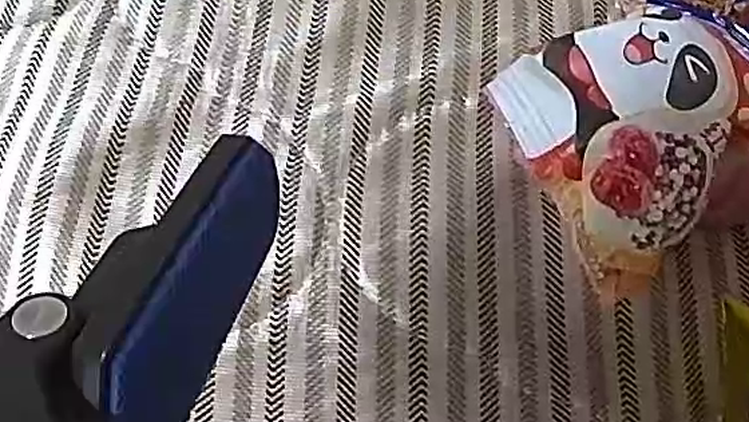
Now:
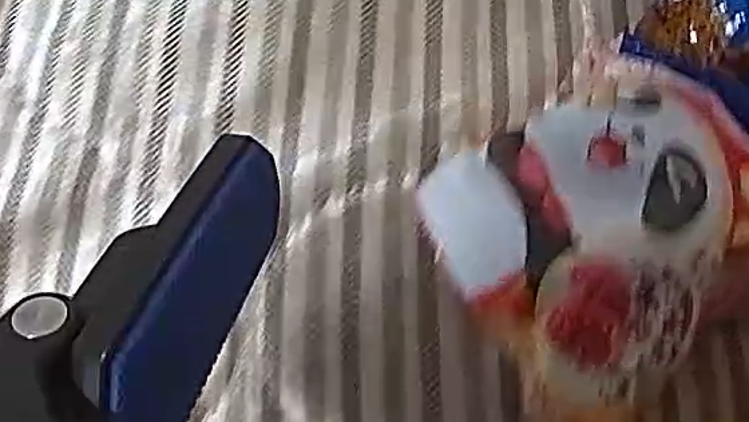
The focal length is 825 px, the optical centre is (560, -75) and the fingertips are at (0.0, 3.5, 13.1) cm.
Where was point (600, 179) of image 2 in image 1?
[633, 73]
